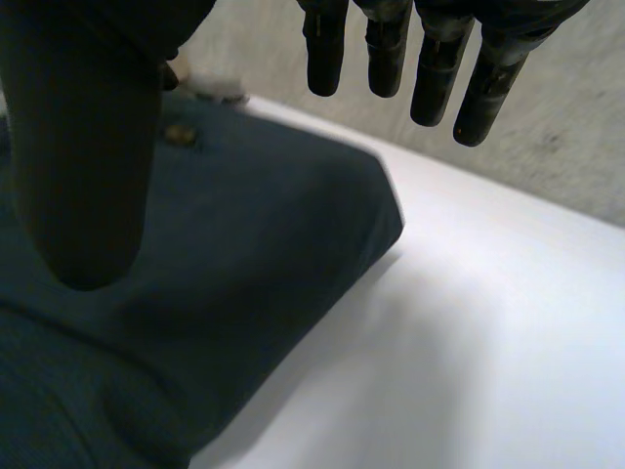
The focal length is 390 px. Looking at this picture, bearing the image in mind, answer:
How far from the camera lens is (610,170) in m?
0.47

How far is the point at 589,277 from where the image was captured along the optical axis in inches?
12.74

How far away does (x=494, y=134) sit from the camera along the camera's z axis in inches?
21.17

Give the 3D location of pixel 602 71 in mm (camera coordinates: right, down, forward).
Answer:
(345, -188, 449)

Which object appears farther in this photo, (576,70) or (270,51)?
(270,51)

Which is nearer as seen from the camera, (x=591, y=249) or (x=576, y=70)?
(x=591, y=249)

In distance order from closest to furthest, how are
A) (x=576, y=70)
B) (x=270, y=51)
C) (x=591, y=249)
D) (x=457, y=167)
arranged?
(x=591, y=249) → (x=576, y=70) → (x=457, y=167) → (x=270, y=51)

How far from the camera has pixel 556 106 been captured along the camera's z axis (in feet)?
1.59

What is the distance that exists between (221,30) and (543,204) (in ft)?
2.24

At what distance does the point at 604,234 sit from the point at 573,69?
0.20 metres

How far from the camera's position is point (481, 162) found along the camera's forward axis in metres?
0.56

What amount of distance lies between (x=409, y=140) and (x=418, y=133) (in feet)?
0.06

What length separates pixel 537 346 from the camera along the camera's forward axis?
0.24 metres

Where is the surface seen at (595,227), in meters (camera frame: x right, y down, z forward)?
(0.344, -0.005, 0.458)

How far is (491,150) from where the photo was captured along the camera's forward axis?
1.789 ft

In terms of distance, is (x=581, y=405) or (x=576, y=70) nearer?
(x=581, y=405)

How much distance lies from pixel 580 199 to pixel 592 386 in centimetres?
36.7

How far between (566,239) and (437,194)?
0.456 ft

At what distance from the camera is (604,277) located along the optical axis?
330 millimetres

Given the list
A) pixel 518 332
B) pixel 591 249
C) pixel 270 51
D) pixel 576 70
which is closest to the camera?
pixel 518 332

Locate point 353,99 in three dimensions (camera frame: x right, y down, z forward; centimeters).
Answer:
(7.5, -22.5, 65.4)

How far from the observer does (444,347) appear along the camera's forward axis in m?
0.23

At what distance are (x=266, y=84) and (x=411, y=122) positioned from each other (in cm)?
31.4
